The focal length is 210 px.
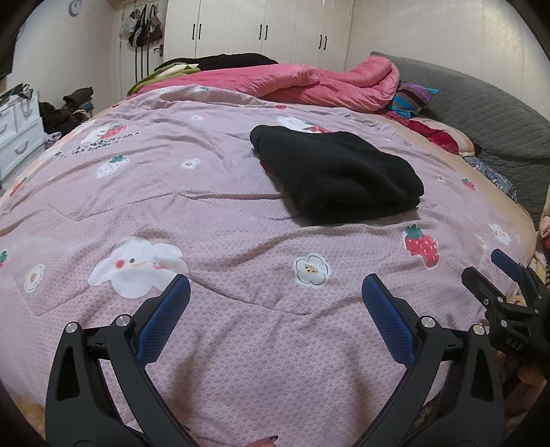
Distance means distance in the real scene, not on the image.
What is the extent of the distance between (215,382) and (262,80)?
96.3 centimetres

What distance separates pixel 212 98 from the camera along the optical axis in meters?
0.63

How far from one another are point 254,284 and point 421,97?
1.58 m

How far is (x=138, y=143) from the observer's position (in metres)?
0.35

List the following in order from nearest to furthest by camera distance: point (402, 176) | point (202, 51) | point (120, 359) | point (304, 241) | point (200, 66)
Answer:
1. point (120, 359)
2. point (304, 241)
3. point (402, 176)
4. point (200, 66)
5. point (202, 51)

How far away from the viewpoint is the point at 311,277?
0.557 ft

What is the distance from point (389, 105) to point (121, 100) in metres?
3.50

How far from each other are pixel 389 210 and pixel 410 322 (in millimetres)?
217

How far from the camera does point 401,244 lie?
21.1 centimetres

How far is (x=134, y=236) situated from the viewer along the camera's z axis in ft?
0.58

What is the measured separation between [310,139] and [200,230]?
219mm

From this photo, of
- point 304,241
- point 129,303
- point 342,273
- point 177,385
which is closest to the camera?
point 177,385

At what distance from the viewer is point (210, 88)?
616 mm

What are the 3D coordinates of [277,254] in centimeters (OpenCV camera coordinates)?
(0.2, 3.1, 18.2)

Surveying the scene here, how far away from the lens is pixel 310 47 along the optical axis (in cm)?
206.7

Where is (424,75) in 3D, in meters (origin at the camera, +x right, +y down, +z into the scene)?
(1.200, -1.150, 1.072)

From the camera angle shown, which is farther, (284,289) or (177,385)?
(284,289)

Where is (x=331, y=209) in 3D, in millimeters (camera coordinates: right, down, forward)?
(60, -10, 221)

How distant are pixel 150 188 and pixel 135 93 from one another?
3.544ft

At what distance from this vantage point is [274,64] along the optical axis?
839 millimetres

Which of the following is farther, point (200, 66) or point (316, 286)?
point (200, 66)

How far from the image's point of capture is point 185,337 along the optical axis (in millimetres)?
116

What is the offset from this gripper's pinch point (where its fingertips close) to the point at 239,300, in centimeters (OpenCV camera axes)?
(-2.5, 2.5, 1.5)

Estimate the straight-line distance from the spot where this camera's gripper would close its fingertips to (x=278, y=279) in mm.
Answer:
36

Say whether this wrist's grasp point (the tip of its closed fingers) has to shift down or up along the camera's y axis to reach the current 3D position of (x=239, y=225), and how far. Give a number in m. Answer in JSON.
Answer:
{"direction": "up", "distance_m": 0.028}

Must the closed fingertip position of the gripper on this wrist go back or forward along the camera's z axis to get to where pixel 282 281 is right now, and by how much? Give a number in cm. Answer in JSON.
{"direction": "forward", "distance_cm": 3.3}

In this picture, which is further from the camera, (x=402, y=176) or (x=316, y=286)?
(x=402, y=176)
